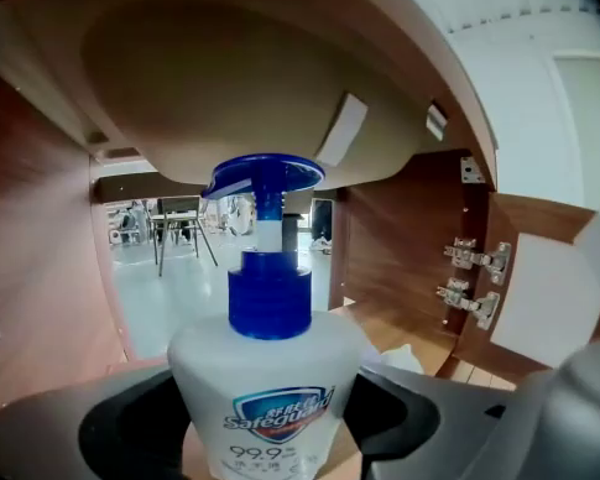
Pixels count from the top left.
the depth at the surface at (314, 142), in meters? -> About 0.150 m.
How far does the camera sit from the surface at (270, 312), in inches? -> About 2.5 in.
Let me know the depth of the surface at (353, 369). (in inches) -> About 2.8 in.
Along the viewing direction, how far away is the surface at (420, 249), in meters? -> About 0.357 m.
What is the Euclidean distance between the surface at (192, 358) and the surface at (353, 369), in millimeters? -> About 69 mm.
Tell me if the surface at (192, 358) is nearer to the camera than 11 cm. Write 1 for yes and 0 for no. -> 1
